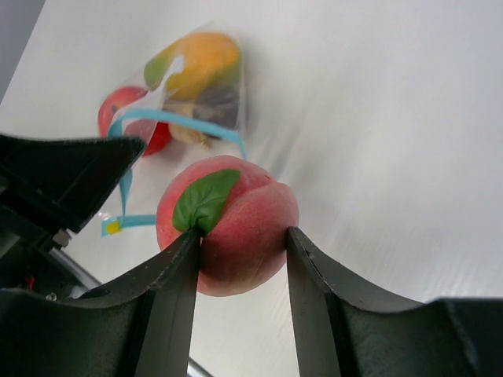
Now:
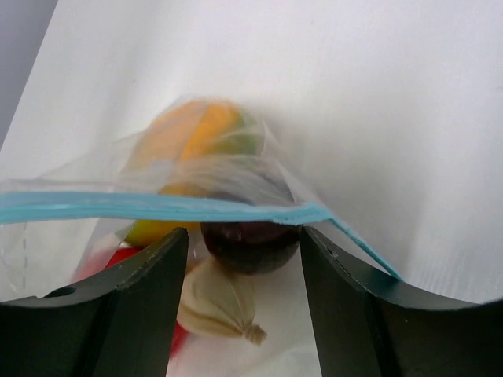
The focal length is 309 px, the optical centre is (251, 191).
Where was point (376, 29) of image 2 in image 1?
[310, 61]
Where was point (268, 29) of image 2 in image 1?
[248, 40]
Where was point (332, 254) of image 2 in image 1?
on the gripper
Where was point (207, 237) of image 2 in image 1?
moved
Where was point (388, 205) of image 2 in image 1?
[297, 164]
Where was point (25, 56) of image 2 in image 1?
out of view
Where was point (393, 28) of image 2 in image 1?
[319, 63]
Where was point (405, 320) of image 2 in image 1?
on the gripper
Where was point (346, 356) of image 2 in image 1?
on the gripper
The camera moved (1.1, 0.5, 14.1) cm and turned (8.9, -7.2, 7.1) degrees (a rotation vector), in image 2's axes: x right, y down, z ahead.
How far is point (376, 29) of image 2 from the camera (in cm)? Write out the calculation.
Match in image 1: (310, 61)
Lens distortion: small
With the camera's turn undone = (310, 61) rotated by (-8.9, 7.2, -7.1) degrees = (334, 103)
Disparity in y = 103 − 29 = 74 px
Pixels from centre = 103 − 191 = -88 px
Depth = (focal length × move down − pixels from centre × move ahead) ÷ disparity = (309 × 0.5 − (-88) × 14.1) ÷ 74 = (154.5 − (-1240.8)) ÷ 74 = 1395.3 ÷ 74 = 18.9 cm
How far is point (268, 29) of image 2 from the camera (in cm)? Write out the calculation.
Match in image 1: (248, 40)
Lens distortion: small
With the camera's turn undone = (248, 40) rotated by (-8.9, 7.2, -7.1) degrees = (271, 94)
Disparity in y = 94 − 29 = 65 px
Pixels from centre = 94 − 191 = -97 px
Depth = (focal length × move down − pixels from centre × move ahead) ÷ disparity = (309 × 0.5 − (-97) × 14.1) ÷ 65 = (154.5 − (-1367.7)) ÷ 65 = 1522.2 ÷ 65 = 23.4 cm
